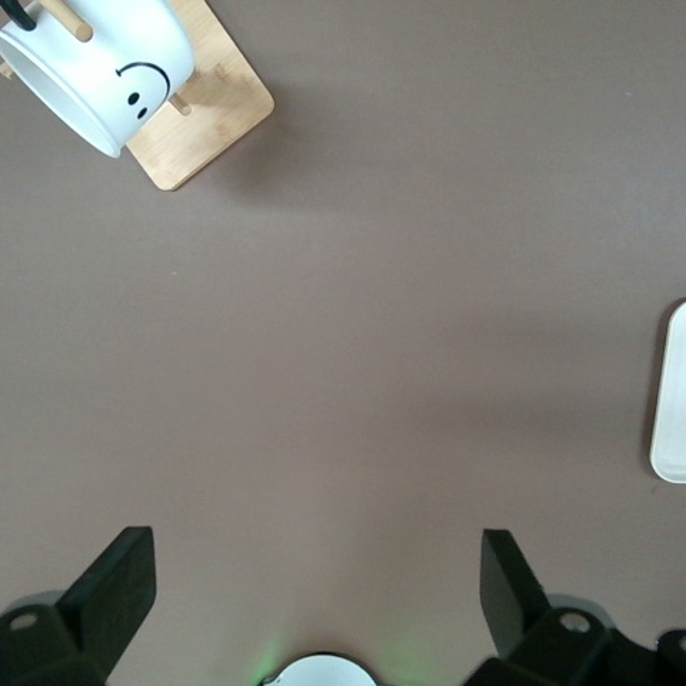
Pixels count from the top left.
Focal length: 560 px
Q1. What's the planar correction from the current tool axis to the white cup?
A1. Left 13.8cm; up 20.8cm.

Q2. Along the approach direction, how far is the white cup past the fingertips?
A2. 18.8cm.

